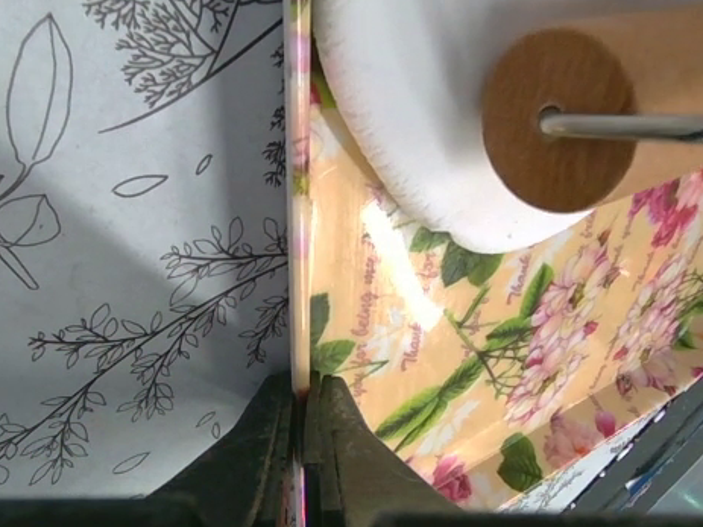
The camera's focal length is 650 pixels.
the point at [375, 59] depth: 10.9 cm
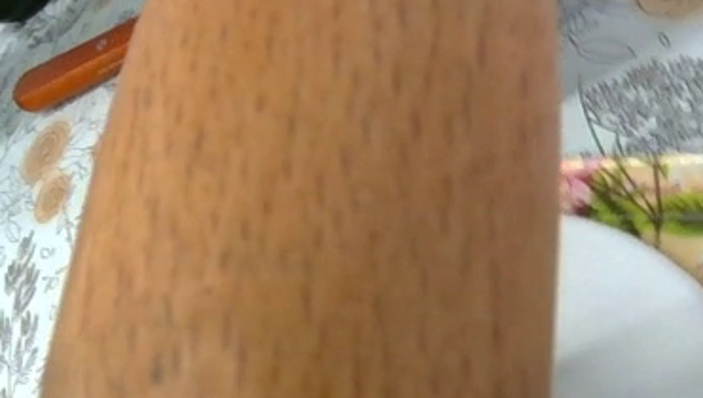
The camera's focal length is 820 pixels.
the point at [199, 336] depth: 5.1 cm
